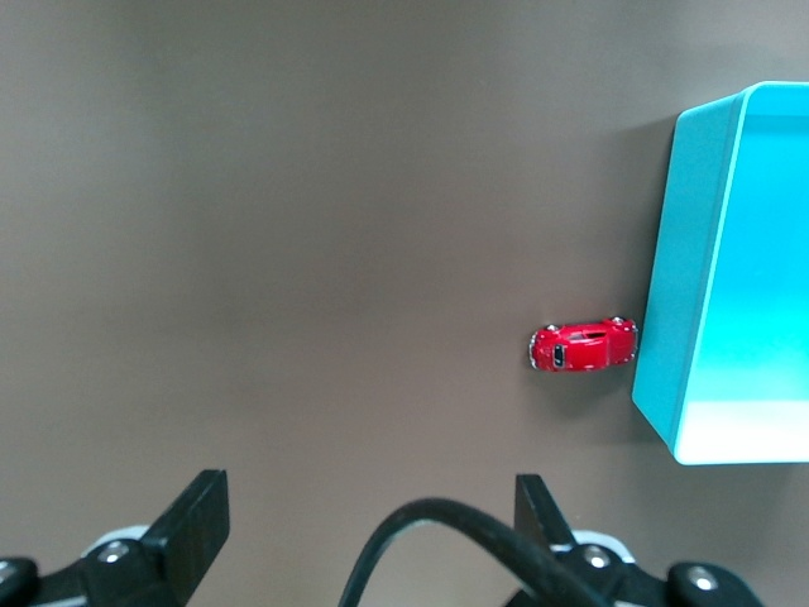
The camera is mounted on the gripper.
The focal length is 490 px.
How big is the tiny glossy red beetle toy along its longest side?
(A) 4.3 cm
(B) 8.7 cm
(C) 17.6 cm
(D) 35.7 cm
B
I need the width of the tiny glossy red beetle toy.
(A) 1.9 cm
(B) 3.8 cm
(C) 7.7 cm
B
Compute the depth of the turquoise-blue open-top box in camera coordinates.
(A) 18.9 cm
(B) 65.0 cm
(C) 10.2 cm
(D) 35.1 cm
D
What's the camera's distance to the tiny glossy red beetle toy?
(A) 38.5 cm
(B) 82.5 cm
A
